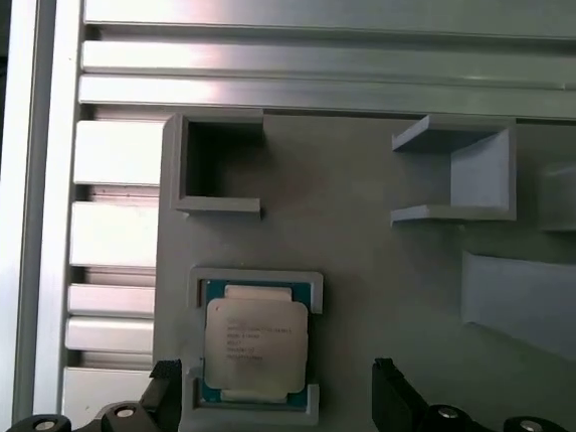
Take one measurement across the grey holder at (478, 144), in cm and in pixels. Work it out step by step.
Real size ≈ 3.8 cm
Edge pixels: (453, 116), (453, 219)
Size in pixels = 219 - 116 = 103 px
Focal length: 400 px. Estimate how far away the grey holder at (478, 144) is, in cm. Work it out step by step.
Distance from the camera = focal length · real size / size in pixels = 400 · 3.8 / 103 = 14.8 cm
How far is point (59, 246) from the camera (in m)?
0.193
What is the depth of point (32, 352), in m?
0.192
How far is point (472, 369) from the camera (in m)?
0.180
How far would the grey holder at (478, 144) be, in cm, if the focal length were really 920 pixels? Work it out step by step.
Distance from the camera = focal length · real size / size in pixels = 920 · 3.8 / 103 = 33.9 cm
